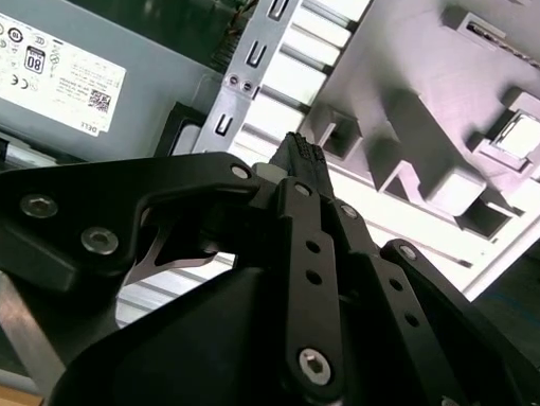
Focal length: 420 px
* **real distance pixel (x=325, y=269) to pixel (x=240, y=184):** 3.6 centimeters
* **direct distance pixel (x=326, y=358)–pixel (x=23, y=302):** 5.2 centimeters
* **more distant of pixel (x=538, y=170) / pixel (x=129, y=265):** pixel (x=538, y=170)
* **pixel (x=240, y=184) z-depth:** 11.2 centimeters
